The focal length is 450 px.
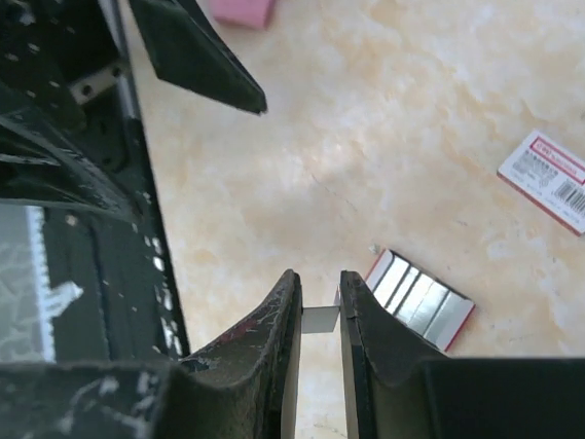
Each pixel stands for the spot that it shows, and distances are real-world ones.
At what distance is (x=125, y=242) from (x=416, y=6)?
31.8 centimetres

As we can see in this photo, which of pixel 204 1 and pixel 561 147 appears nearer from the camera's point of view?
pixel 561 147

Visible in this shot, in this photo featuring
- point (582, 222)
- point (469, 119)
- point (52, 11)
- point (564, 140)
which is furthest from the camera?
point (469, 119)

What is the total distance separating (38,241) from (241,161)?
0.21 m

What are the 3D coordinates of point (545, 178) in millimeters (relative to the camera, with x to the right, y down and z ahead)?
(169, -28, 281)

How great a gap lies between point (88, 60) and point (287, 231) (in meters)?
0.18

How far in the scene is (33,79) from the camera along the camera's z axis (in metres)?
0.21

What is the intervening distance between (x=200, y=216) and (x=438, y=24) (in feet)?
0.82

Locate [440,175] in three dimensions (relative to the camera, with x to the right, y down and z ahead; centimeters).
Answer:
(10.9, -3.3, 31.9)

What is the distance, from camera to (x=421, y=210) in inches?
12.54

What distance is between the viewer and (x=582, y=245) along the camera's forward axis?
27.5 centimetres

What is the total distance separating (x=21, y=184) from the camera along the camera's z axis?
19.9cm

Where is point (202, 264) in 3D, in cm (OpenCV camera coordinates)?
(-7.3, 3.7, 37.4)

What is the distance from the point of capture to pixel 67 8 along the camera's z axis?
0.21 meters

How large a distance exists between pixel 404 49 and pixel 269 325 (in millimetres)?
316

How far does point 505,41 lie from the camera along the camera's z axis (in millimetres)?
322

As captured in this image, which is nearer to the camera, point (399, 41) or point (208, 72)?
point (208, 72)

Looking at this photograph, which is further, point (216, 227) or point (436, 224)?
point (216, 227)

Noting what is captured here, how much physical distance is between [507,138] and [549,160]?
0.118ft

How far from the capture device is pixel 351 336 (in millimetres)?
90

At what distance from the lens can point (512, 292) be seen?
28.5 centimetres

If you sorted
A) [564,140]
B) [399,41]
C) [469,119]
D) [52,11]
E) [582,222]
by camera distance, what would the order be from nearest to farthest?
[52,11] → [582,222] → [564,140] → [469,119] → [399,41]

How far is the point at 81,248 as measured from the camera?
0.41m
